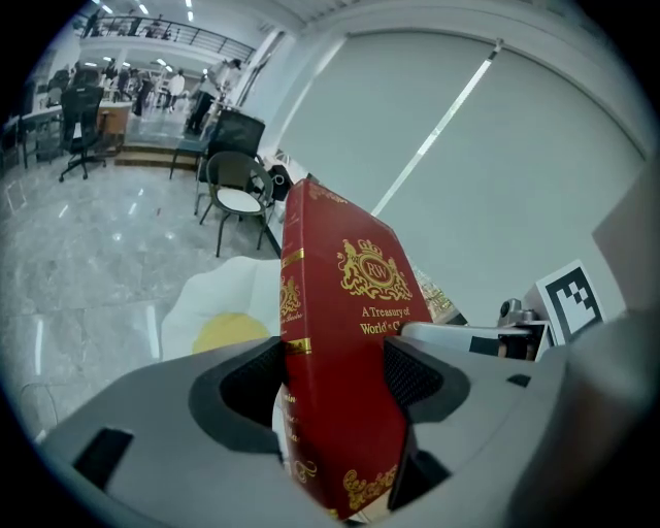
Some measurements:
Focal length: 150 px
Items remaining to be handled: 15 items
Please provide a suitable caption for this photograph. A gripper holds a red and gold volume upright in a bright, spacious interior.
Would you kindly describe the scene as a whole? A wide-angle view shows a gripper grasping a red book with gold decoration. Behind it is a bright room with a glossy tiled floor, chairs and large pale panels along one side. Several people are visible in the distant background, beneath a railed upper level.
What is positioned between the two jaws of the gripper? A red book with gold decoration
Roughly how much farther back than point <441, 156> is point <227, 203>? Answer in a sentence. How much farther point <227, 203> is than point <441, 156> from the camera: 24.0 centimetres.
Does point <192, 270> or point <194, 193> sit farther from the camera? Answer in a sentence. Seen from the camera, of point <192, 270> and point <194, 193> the further one is point <194, 193>.
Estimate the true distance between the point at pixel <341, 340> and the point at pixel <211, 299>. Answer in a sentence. From the point at pixel <341, 340> to the point at pixel <211, 299> it is 75.6 centimetres.
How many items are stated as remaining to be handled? There are 15 items remaining to be handled.
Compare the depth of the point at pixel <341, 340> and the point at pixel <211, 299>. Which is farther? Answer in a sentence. Of the pair the point at pixel <341, 340> and the point at pixel <211, 299>, the one farther out is the point at pixel <211, 299>.
